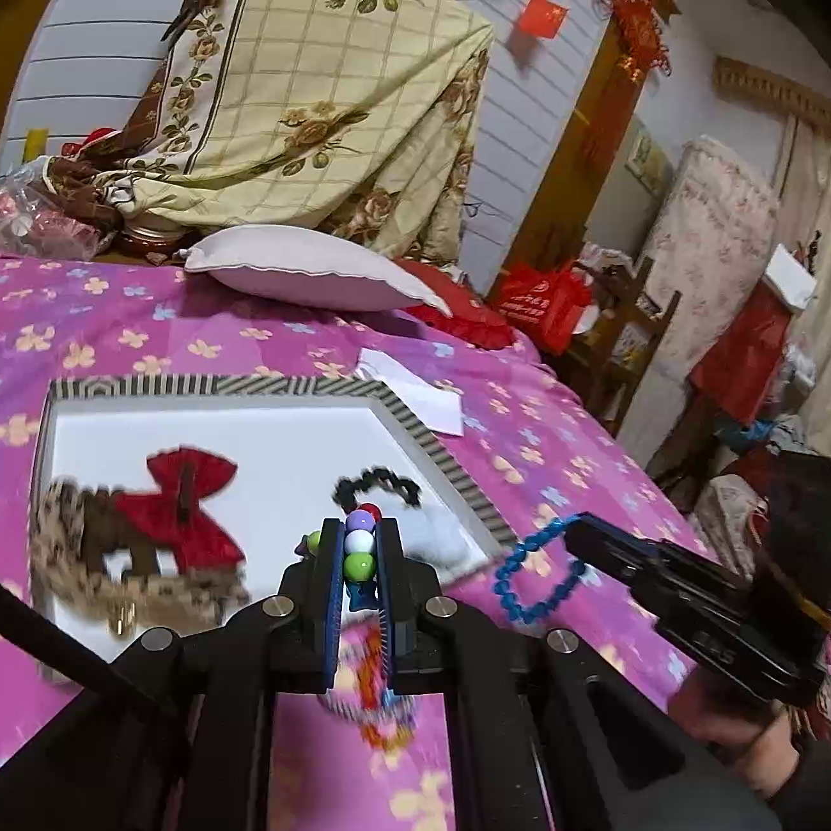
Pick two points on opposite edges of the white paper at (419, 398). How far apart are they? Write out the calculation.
Physical size ~ 15.2 cm
Edge pixels: (358, 364), (461, 421)
Apparent size = sqrt((461 - 358)**2 + (421 - 364)**2) = 118 px
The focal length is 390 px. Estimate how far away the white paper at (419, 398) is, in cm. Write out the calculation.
Distance = focal length * physical size / apparent size = 390 * 15.2 / 118 = 50.2 cm
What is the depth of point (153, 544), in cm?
19.5
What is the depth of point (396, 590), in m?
0.084
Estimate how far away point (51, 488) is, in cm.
14.6
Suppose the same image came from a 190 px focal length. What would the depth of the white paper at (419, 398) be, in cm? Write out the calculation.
Distance = focal length * physical size / apparent size = 190 * 15.2 / 118 = 24.5 cm
